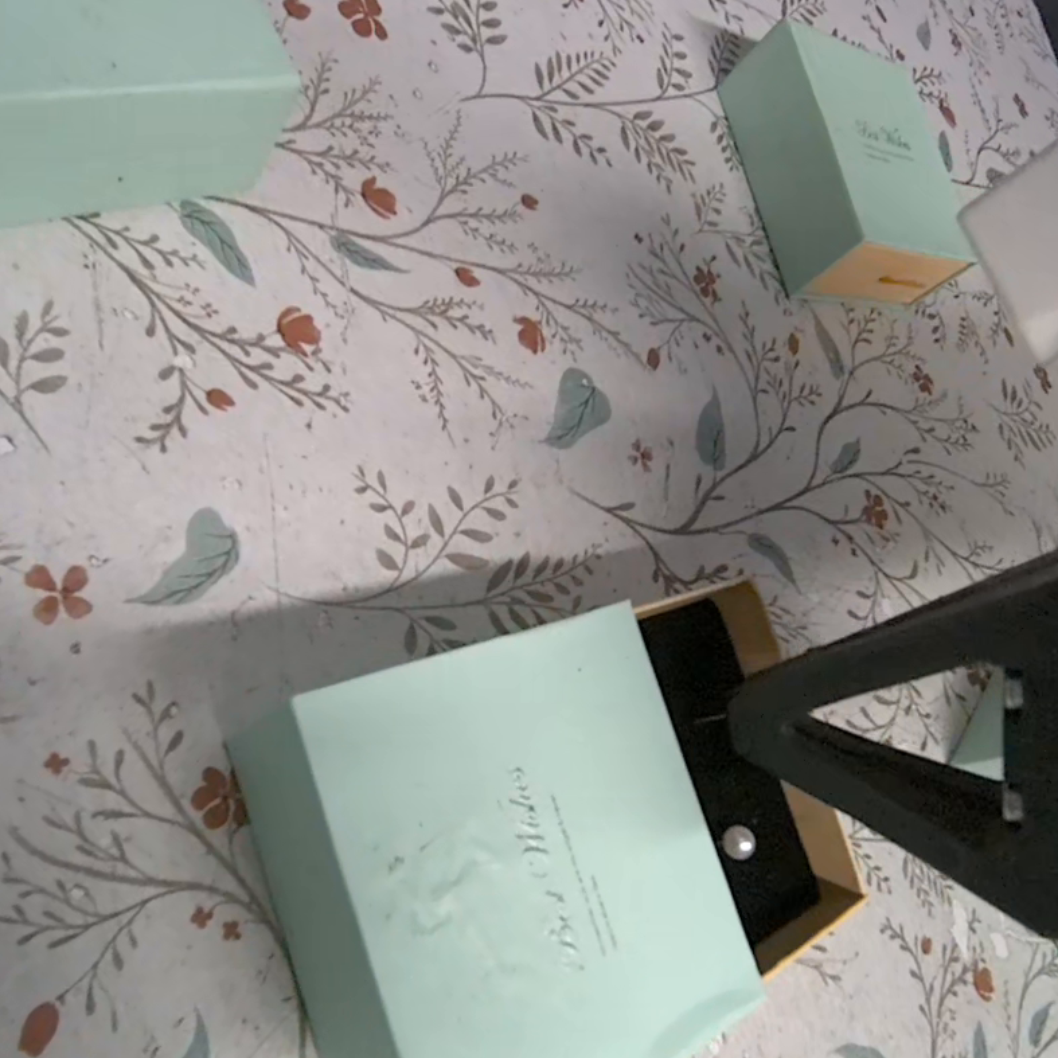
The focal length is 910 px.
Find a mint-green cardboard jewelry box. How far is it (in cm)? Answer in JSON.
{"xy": [492, 863], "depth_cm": 17.4}
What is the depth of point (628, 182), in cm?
32.1
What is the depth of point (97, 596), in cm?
18.4
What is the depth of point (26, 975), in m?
0.160
